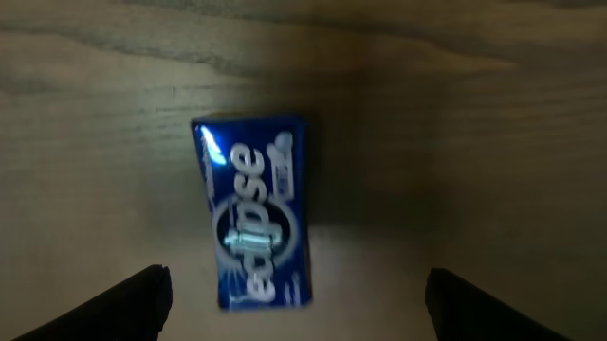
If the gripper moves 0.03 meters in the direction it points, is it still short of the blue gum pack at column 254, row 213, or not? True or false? False
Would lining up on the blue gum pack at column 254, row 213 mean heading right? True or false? False
